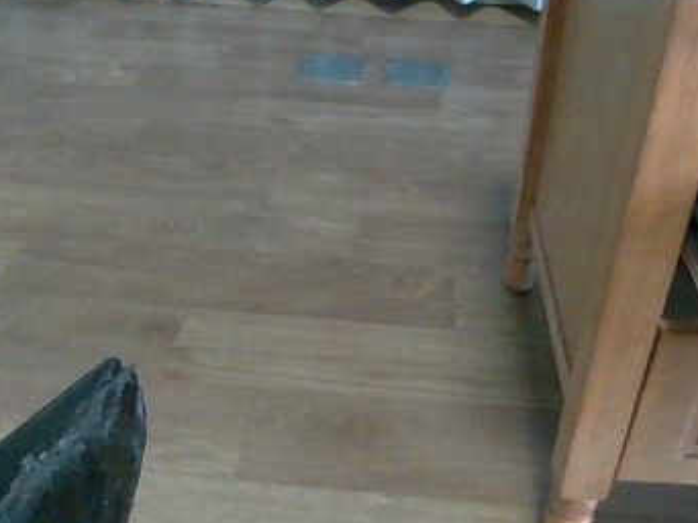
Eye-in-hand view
Operator: Tell me the distance between the camera and the spot at (545,282).
Options: 8.1 in | 15.9 in | 31.2 in | 61.2 in
Robot: 31.2 in
Operator: Tell me the distance between the camera and the spot at (290,421).
Options: 165.7 in | 55.4 in | 32.0 in | 95.8 in
Robot: 32.0 in
Operator: Tell me the distance between the camera and the spot at (354,21).
Options: 145.8 in | 70.1 in | 303.6 in
Robot: 70.1 in
Operator: Tell me the distance between the camera and the spot at (82,231).
Options: 337.5 in | 85.2 in | 42.8 in | 169.5 in
Robot: 42.8 in
Operator: Tell me the distance between the camera and the spot at (147,37).
Options: 136.7 in | 66.3 in
Robot: 66.3 in
Operator: Tell me the distance between the camera and the spot at (476,428).
Options: 10.3 in | 31.8 in | 18.1 in
Robot: 31.8 in
Operator: In three-dimensional space, how far apart are the spot at (147,37) and the spot at (545,282)?
Options: 22.8 in | 46.6 in | 66.5 in | 32.6 in
Robot: 46.6 in
Operator: Is the separation between the spot at (409,7) and the camera under 30 in?
Options: Yes | No
Robot: No
